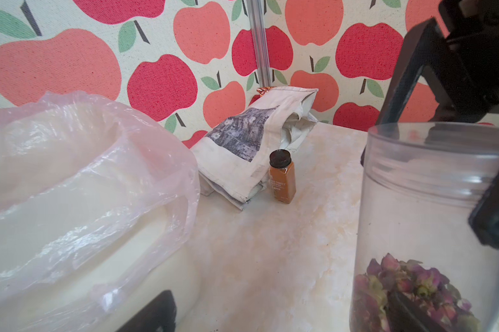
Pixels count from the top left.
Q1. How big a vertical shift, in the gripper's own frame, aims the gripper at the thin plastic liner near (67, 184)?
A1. 15 mm up.

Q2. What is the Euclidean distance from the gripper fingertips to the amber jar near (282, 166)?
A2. 326 mm.

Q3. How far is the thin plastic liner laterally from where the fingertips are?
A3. 150 mm to the left.

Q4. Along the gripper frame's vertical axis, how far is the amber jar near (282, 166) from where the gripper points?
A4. 82 mm down.

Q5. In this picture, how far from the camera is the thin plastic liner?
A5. 151 mm.

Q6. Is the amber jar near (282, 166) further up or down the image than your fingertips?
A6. Up.

